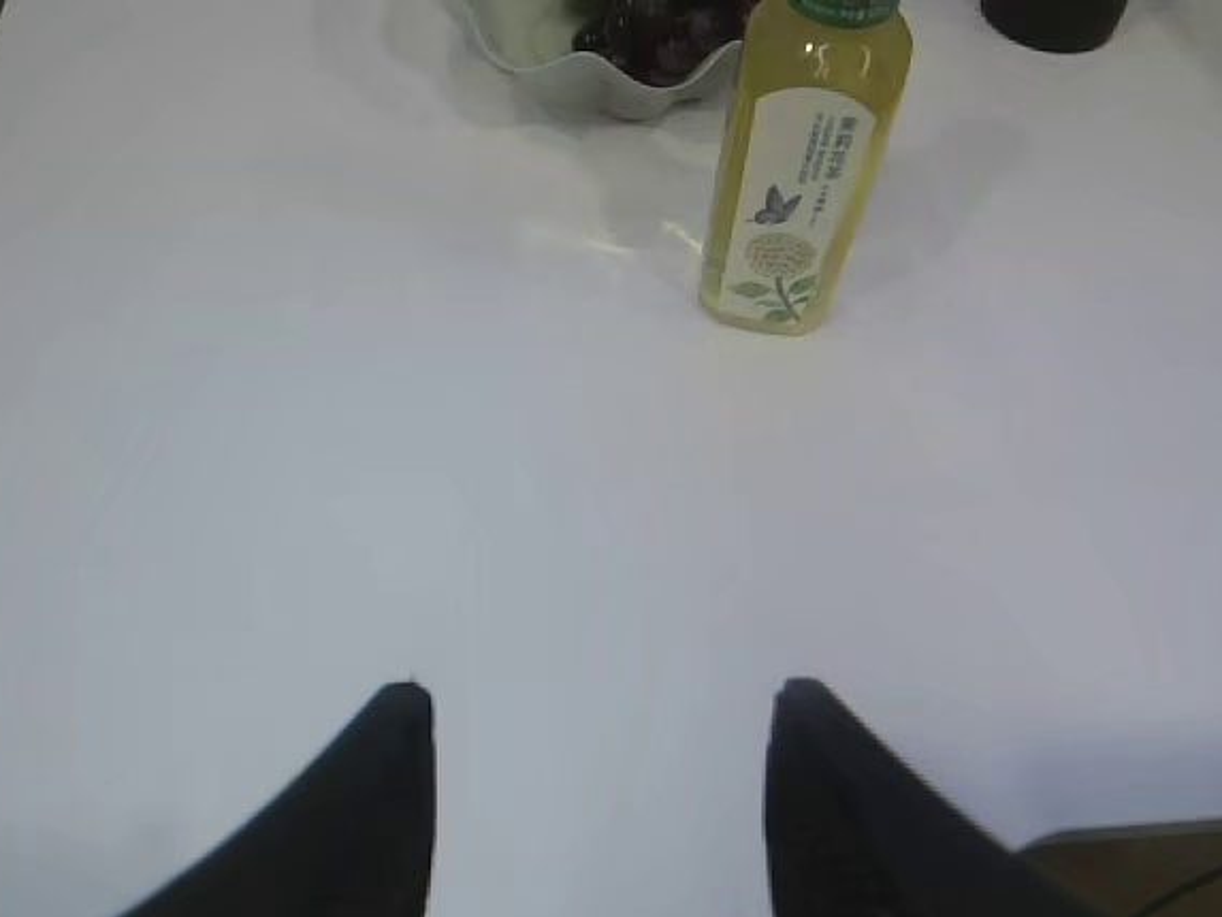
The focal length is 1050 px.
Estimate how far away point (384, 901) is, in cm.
9.4
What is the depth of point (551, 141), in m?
0.536
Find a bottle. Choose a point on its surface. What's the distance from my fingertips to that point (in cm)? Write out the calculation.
Where the fingertips would meet: pixel (602, 753), depth ≈ 12.0 cm
Bottle: pixel (800, 163), depth ≈ 38.3 cm
Ahead = object depth - fingertip depth = 38.3 - 12.0 = 26.3 cm
Right of the fingertips ≈ 7.7 cm
Down from the fingertips ≈ -14.6 cm
Distance = √(ahead² + right² + down²) = √(26.3² + 7.7² + (-14.6)²) = 31.1 cm
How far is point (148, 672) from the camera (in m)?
0.362
